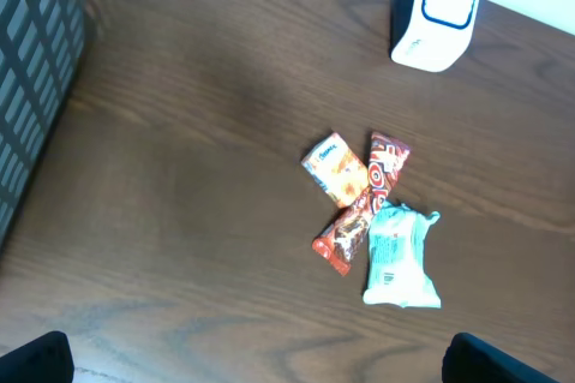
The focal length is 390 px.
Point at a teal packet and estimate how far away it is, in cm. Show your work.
Location: (400, 286)
Opposite edges: (401, 306), (408, 208)
Size in the image = √((408 - 401)² + (306 - 208)²) = 98 px
Actual size ≈ 11.9 cm
Depth = focal length × actual size / size in the image = 390 × 11.9 / 98 = 47.4 cm
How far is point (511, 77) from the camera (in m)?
0.580
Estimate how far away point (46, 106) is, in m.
0.334
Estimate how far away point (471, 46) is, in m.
0.573
